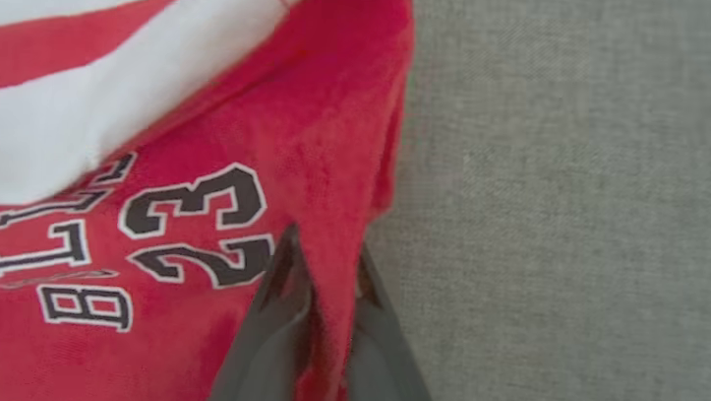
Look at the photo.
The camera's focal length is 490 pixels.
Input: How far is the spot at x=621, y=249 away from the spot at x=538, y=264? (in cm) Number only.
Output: 2.2
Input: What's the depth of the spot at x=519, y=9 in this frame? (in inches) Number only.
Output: 5.2
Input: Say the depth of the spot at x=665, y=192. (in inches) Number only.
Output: 5.0
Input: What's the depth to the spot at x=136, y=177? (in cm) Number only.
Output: 11.3
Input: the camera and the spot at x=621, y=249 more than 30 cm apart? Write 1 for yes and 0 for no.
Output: 0
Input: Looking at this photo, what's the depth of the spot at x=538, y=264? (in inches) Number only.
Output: 4.9
